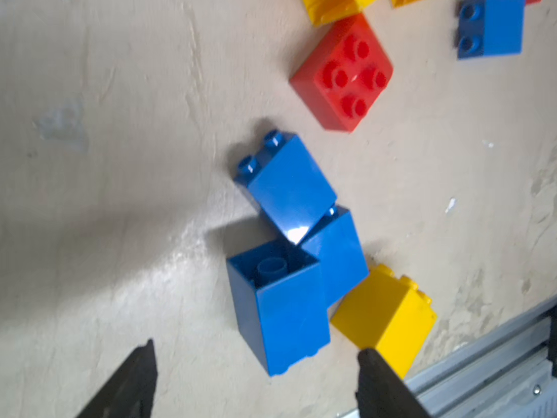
When a scanner sweeps this picture from top to bottom, does it reach the blue lego located at (492, 14) later than the blue brick located at (276, 274)?
No.
If x-coordinates increased from the right edge toward the left edge, would the blue brick located at (276, 274) have a lower x-coordinate than the blue lego located at (492, 14)?
No.
Would moving the blue lego located at (492, 14) a bit to the right, as the camera sees it, bring it sideways closer to the red lego located at (343, 75)?
No.
